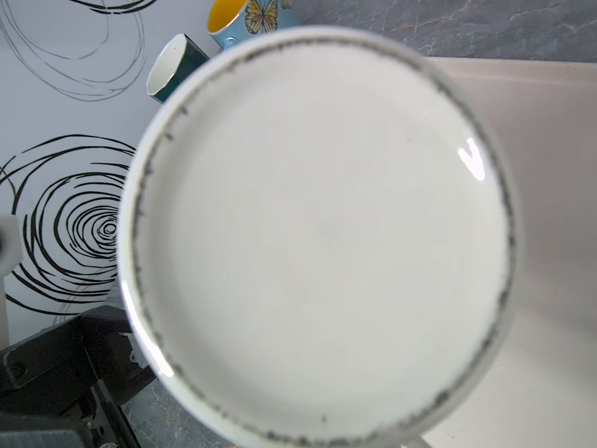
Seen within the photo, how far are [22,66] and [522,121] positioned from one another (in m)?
0.66

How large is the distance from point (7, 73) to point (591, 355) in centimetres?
73.5

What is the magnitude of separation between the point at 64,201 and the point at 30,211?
0.157 ft

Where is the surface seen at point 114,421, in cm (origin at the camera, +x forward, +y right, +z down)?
(41.5, -24.3, 24.8)

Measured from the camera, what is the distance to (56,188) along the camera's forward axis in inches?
21.81

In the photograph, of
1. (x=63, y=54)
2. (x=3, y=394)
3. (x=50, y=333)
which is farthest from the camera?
(x=63, y=54)

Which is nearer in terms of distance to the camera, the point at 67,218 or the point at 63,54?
the point at 63,54

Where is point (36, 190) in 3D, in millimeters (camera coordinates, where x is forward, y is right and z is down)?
(537, -426, -50)

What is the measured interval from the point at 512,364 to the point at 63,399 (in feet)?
0.93

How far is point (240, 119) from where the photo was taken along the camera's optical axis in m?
0.06

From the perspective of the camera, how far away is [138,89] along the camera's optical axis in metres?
0.61

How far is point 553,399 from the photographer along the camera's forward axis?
0.16 m

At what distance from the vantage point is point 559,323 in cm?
16.7

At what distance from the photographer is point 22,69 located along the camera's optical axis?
0.50 metres

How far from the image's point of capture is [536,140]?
20.9 centimetres

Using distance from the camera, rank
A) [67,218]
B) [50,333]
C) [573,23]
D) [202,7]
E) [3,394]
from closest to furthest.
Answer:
[3,394] → [50,333] → [573,23] → [67,218] → [202,7]

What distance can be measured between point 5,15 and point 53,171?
0.682 ft

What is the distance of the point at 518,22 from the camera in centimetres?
25.1

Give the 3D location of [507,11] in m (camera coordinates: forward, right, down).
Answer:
(0.261, 0.184, -0.174)

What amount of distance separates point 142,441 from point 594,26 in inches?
22.92

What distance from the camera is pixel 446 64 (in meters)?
0.27

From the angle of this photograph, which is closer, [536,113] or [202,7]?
[536,113]
